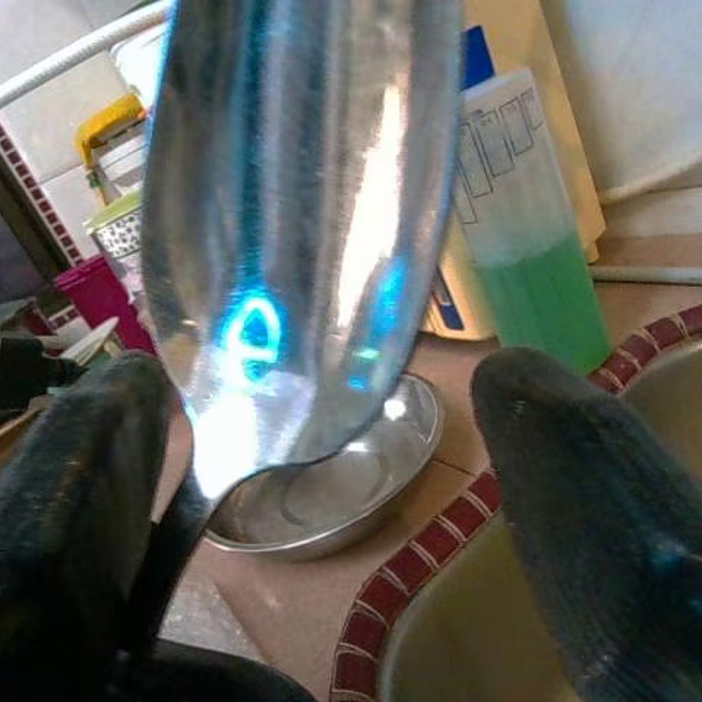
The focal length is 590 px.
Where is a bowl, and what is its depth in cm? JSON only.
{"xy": [299, 512], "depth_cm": 35.2}
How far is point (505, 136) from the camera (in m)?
0.291
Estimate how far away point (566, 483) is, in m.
0.071
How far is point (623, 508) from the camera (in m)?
0.061
